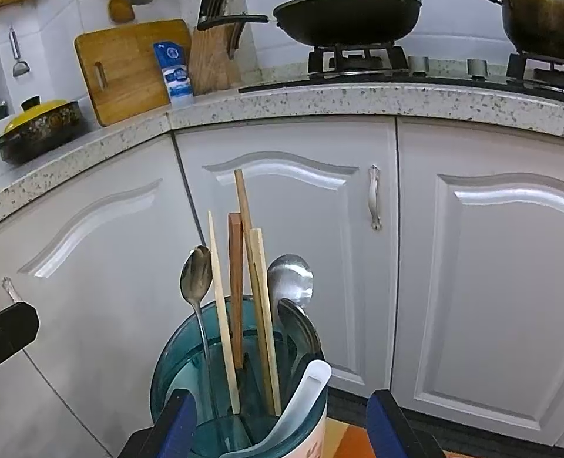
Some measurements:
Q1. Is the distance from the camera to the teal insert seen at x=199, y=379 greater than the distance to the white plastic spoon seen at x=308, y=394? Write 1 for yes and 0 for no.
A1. 1

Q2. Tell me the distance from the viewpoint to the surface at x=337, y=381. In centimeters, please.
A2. Approx. 82.7 cm.

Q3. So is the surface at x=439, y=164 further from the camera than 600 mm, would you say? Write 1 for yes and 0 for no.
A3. 0

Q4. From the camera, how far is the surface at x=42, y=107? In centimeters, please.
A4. Approx. 74.0 cm.

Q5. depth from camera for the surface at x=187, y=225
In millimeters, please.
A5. Approx. 788 mm.

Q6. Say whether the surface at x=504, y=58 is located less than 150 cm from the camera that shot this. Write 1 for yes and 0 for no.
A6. 1

